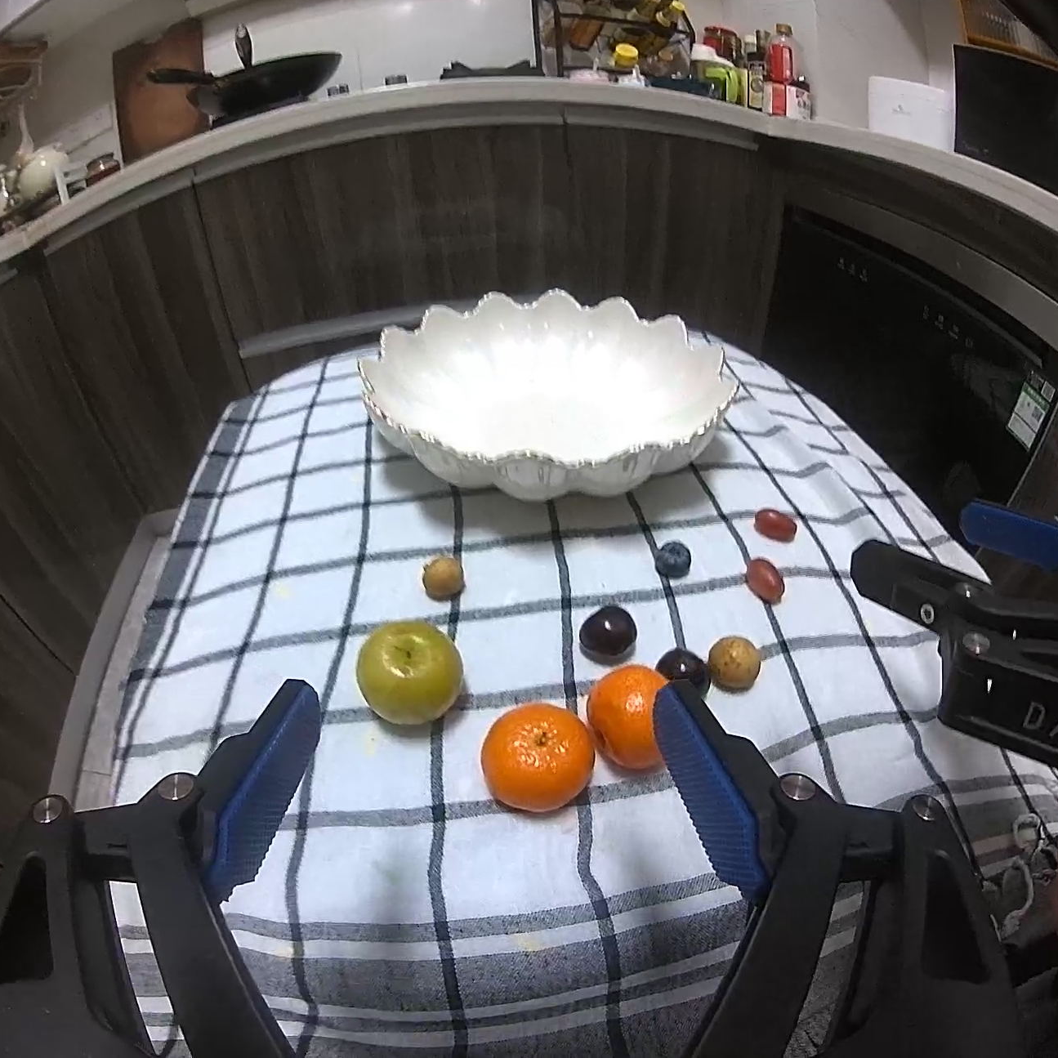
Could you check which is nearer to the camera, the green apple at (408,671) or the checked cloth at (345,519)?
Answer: the green apple
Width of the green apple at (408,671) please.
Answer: 46 millimetres
